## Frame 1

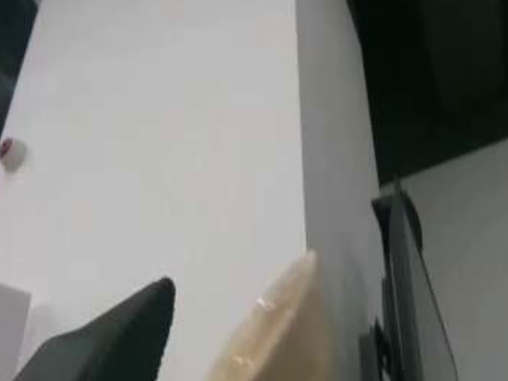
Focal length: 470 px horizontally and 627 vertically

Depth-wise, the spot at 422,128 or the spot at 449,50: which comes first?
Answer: The spot at 449,50
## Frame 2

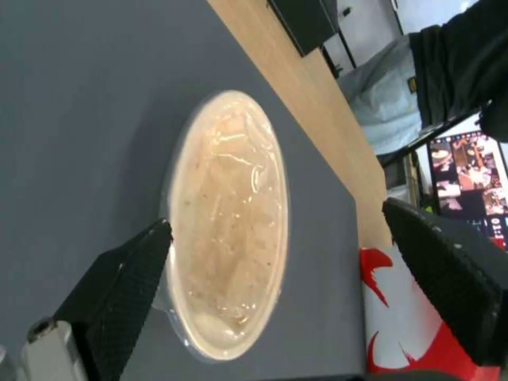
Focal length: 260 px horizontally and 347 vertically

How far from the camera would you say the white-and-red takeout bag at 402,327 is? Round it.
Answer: 0.5 metres
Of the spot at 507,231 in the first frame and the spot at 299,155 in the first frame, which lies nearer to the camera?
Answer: The spot at 299,155 in the first frame
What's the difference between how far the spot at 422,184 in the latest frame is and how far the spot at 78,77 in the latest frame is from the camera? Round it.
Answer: 1.5 metres
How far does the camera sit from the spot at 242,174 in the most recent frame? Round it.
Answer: 0.3 metres
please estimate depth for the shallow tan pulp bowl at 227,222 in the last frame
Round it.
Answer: 0.3 metres
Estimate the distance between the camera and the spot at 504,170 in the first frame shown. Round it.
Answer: 2.7 metres
